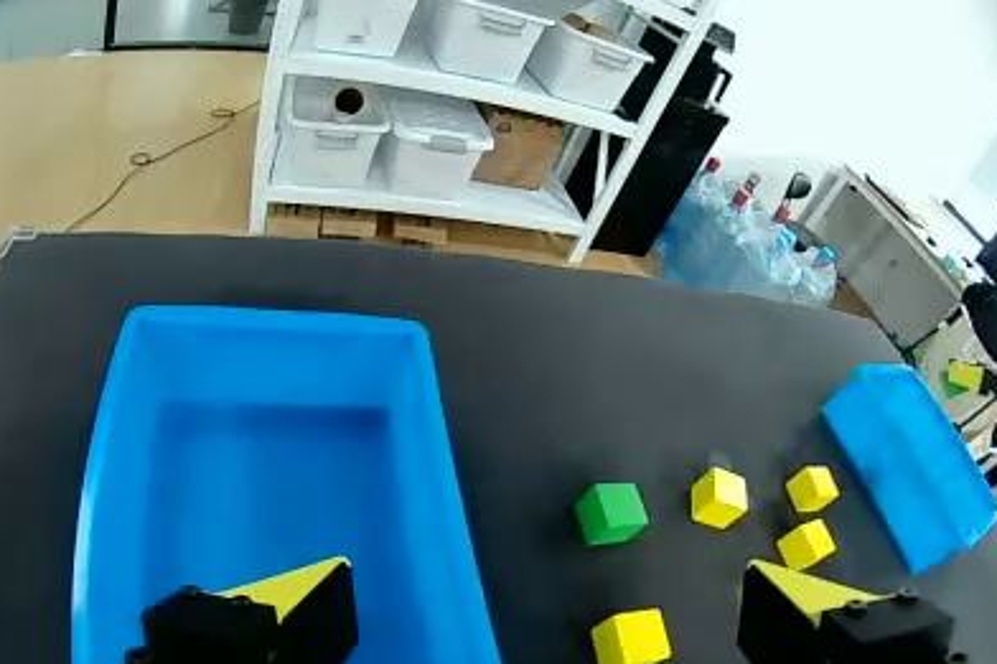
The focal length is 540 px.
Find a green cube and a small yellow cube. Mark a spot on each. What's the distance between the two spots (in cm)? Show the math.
Green cube: pixel (609, 512), depth ~ 31.3 cm
Small yellow cube: pixel (807, 545), depth ~ 35.9 cm
Difference in the image plane ~ 16.8 cm
Depth difference = 35.9 - 31.3 = 4.6 cm
Distance = sqrt(difference in the image plane**2 + depth difference**2) = sqrt(16.8**2 + 4.6**2) = 17.4 cm
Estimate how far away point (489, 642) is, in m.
0.194
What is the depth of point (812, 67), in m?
2.010
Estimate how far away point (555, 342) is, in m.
0.438
